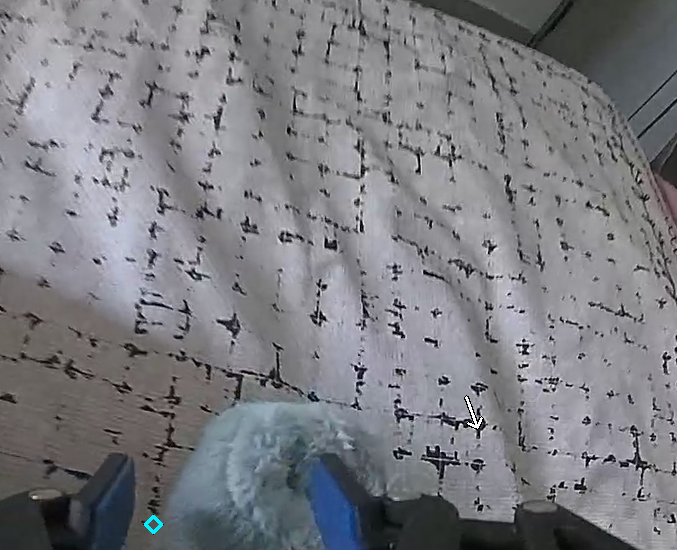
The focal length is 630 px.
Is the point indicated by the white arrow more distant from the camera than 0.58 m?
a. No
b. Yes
a.
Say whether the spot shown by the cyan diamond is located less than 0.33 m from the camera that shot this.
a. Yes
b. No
a.
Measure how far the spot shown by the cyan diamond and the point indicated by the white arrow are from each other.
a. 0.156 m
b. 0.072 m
a.
